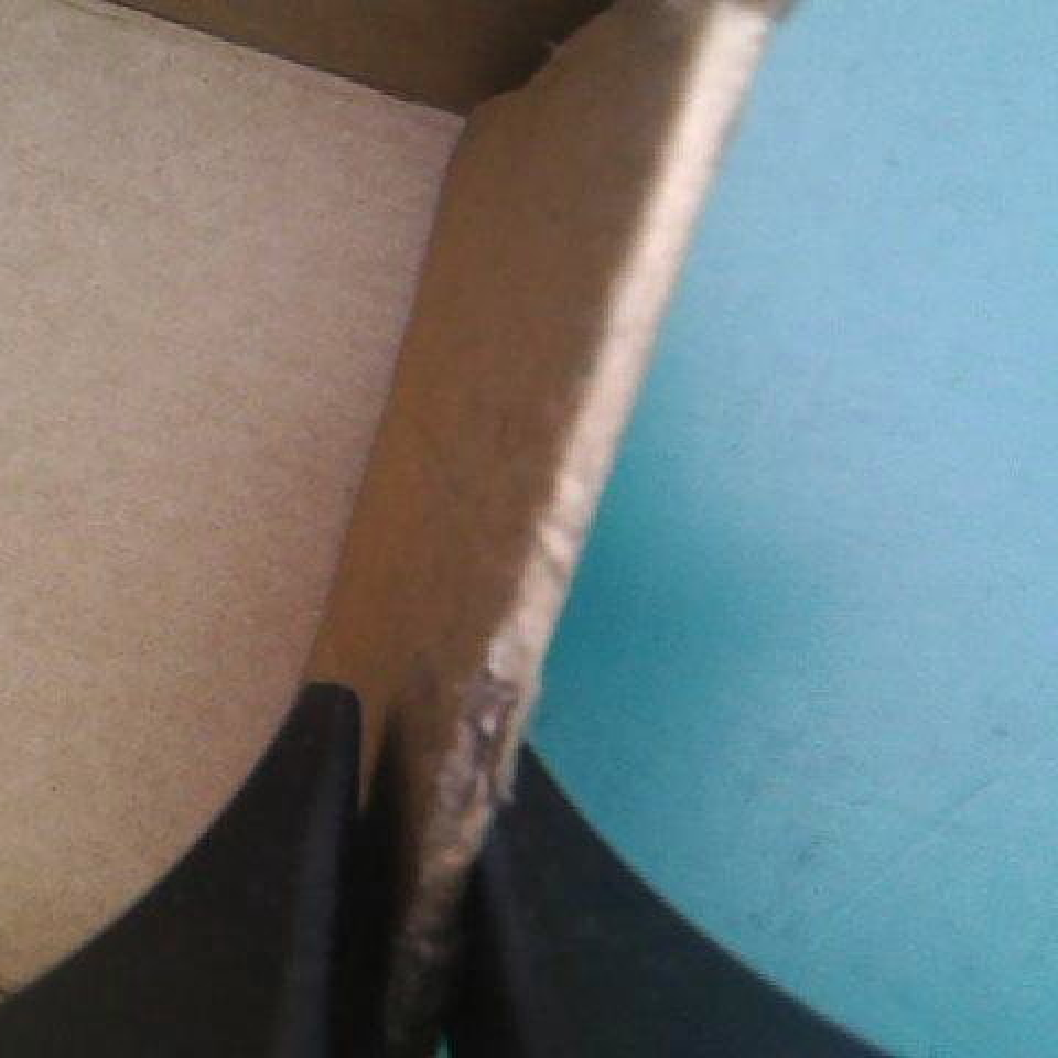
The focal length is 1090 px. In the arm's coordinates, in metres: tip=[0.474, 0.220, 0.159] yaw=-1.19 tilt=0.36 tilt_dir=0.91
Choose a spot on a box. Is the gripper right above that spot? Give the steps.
Box: at (155, 373)
Going straight down, the gripper lands at: (397, 764)
Gap right in the picture ≈ -0.055 m
Gap up in the picture ≈ 0.046 m
Picture right, in the arm's axes = (cos(yaw), sin(yaw)) = (cos(-1.19), sin(-1.19)) = (0.372, -0.928)
Picture up, in the arm's axes = (-sin(yaw), cos(yaw)) = (0.928, 0.372)
Move = gap right × picture right + gap up × picture up = -0.055 × (0.372, -0.928) + 0.046 × (0.928, 0.372) = (0.022, 0.068) m
Target = tip + move = (0.474, 0.220) + (0.022, 0.068) = (0.496, 0.288) m
Distance to move = √(0.022² + 0.068²) = 0.071 m
Lined up (within 0.02 m)? 0.071 ≥ 0.02, so no
